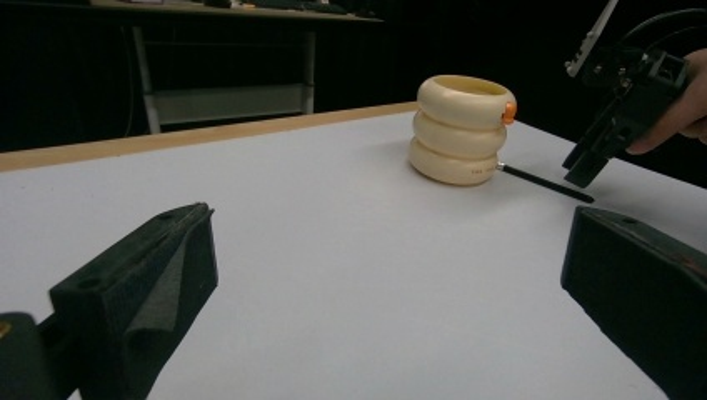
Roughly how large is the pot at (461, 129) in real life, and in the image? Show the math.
True size ≈ 9.4 cm
Edge pixels: (413, 121), (503, 139)
Apparent size = √((503 - 413)² + (139 - 121)²) = 92 px
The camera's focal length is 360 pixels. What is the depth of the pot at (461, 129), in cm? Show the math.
Distance from the camera = focal length · true size / apparent size = 360 · 9.4 / 92 = 36.8 cm
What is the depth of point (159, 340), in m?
0.067
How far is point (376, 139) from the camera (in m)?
0.502
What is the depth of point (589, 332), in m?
0.238
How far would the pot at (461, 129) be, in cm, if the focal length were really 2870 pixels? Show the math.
Distance from the camera = focal length · true size / apparent size = 2870 · 9.4 / 92 = 293.2 cm
